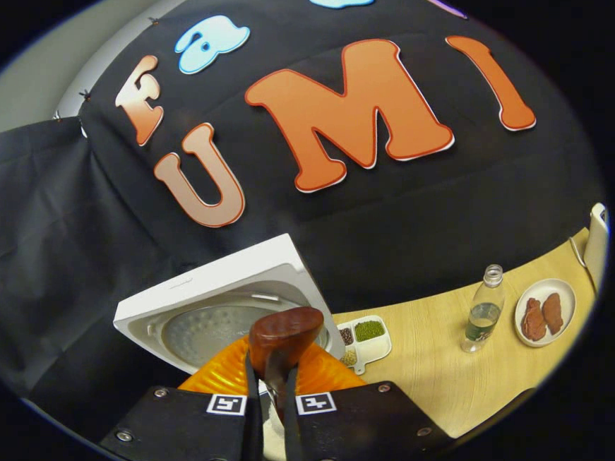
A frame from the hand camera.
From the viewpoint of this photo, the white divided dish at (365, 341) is forty-eight centimetres away.
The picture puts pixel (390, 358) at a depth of forty-one centimetres.
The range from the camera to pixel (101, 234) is sixty-seven centimetres.
